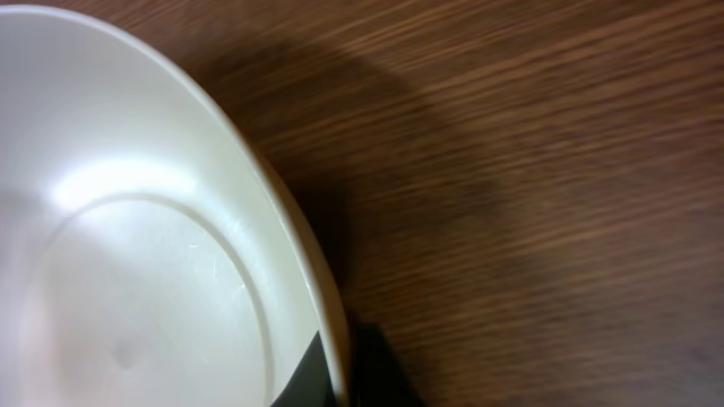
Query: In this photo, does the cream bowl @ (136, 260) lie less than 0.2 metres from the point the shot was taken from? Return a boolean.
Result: True
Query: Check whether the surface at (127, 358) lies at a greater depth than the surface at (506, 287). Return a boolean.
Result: True
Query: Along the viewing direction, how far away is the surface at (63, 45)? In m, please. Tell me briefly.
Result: Approximately 0.110 metres.
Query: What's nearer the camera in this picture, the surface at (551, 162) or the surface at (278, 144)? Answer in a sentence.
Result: The surface at (551, 162) is closer to the camera.
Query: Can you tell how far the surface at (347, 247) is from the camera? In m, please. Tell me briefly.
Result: Approximately 0.113 metres.
